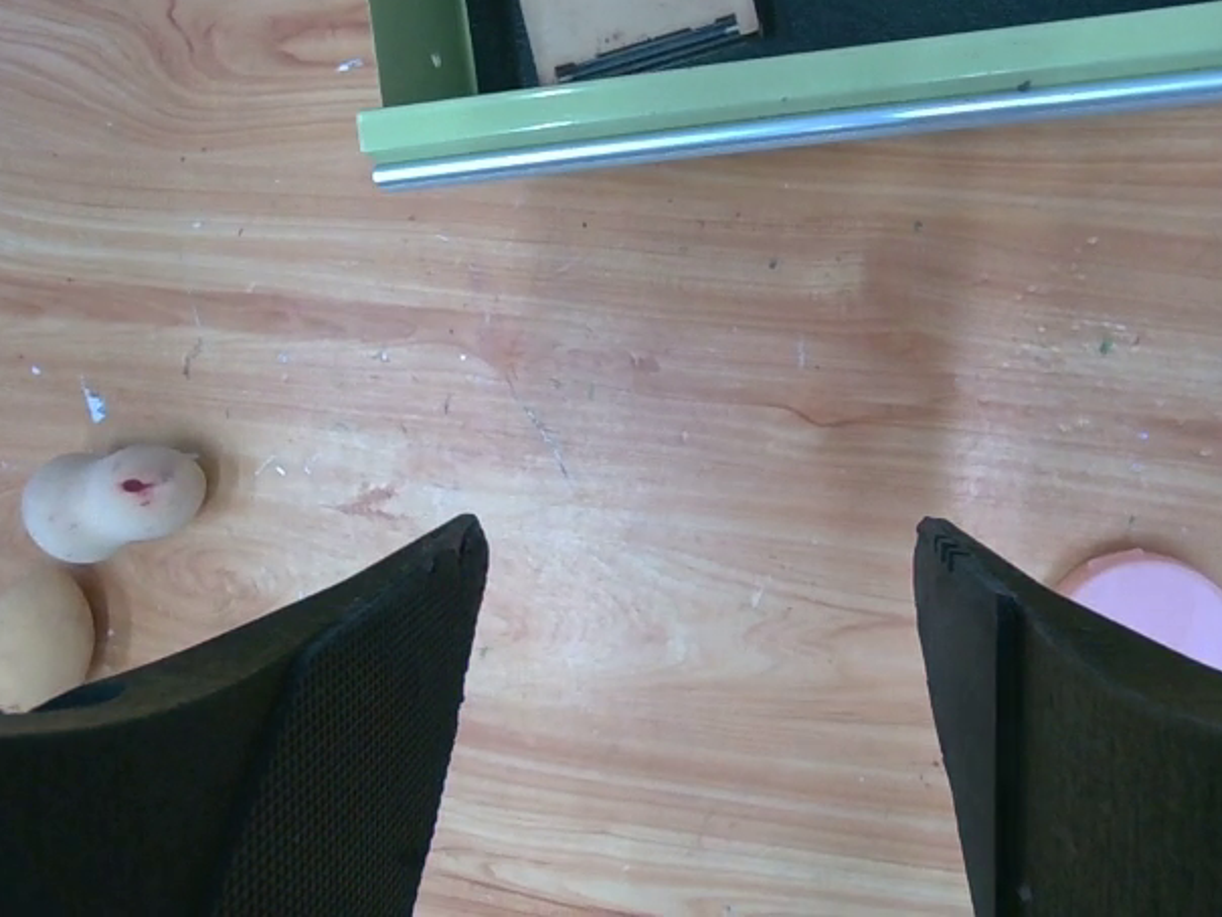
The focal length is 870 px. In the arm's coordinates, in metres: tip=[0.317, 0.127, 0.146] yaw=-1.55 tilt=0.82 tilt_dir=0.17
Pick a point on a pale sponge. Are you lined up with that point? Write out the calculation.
Pale sponge: pixel (27, 644)
Where the gripper would land if lowered straight down: (785, 463)
Error right in the image: about -0.261 m
Error up in the image: about -0.065 m
Image right, in the arm's axes = (cos(yaw), sin(yaw)) = (cos(-1.55), sin(-1.55)) = (0.021, -1.000)
Image up, in the arm's axes = (-sin(yaw), cos(yaw)) = (1.000, 0.021)
Move = error right * image right + error up * image up = -0.261 * (0.021, -1.000) + (-0.065) * (1.000, 0.021) = (-0.070, 0.260) m
Goal = tip + move = (0.317, 0.127) + (-0.070, 0.260) = (0.247, 0.387) m
Length of the move = sqrt((-0.070)^2 + 0.260^2) = 0.269 m
Lined up (within 0.02 m)? 0.269 >= 0.02, so no
